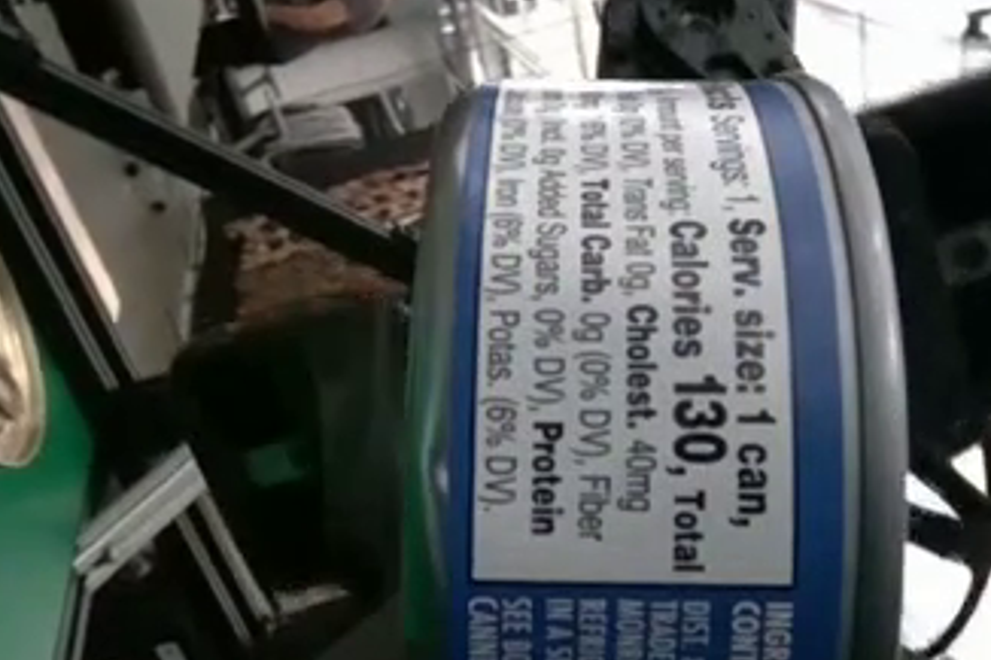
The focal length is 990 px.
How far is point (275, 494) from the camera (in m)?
0.21
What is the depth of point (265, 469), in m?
0.21
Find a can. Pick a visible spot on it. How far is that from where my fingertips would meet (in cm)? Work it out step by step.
Where the fingertips would meet: at (601, 613), depth ≈ 11.0 cm
Can: at (661, 381), depth ≈ 7.1 cm
Forward = object depth - fingertip depth = 7.1 - 11.0 = -3.9 cm
Right of the fingertips ≈ 0.1 cm
Down from the fingertips ≈ -2.3 cm
Total distance = √(forward² + right² + down²) = √((-3.9)² + 0.1² + (-2.3)²) = 4.5 cm
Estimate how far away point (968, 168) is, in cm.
17.7
